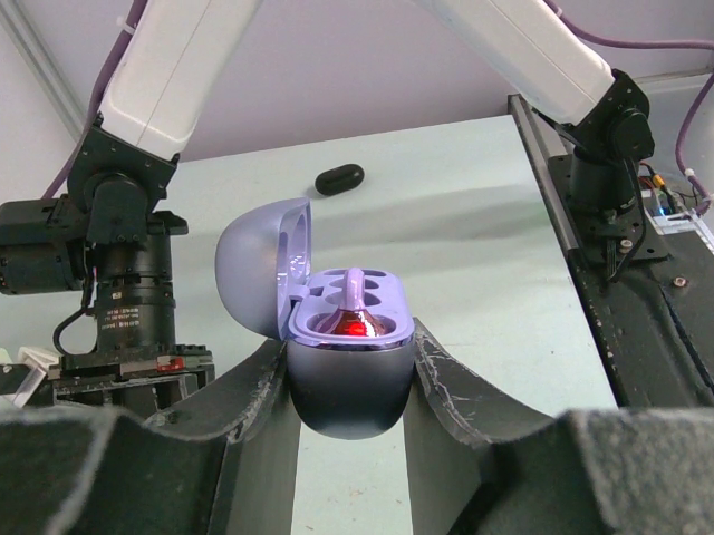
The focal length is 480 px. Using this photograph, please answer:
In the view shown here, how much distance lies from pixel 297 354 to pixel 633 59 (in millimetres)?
806

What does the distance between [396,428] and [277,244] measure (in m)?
0.298

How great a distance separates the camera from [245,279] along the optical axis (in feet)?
0.324

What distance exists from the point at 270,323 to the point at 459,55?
719mm

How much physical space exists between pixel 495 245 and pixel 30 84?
75.5cm

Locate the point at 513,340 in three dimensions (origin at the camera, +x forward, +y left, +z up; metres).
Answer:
(0.405, -0.133, -0.062)

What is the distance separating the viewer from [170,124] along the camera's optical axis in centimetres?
32.1

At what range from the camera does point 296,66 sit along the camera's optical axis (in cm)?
74.5

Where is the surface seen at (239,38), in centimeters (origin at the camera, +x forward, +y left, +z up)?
(30.4, 7.5, 14.6)

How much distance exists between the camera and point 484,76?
2.403ft

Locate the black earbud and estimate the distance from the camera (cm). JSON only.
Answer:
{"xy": [339, 180], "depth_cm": 63.3}

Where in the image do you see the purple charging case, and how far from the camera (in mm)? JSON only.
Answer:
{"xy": [348, 342], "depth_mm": 94}

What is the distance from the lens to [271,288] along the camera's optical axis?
9.9cm

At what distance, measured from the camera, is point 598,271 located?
44.0 centimetres

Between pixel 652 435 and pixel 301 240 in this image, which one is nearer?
pixel 652 435

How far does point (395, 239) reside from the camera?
21.34 inches

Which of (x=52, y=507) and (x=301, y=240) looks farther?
(x=301, y=240)

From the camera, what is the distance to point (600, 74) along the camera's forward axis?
381 mm

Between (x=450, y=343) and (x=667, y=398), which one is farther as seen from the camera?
(x=450, y=343)
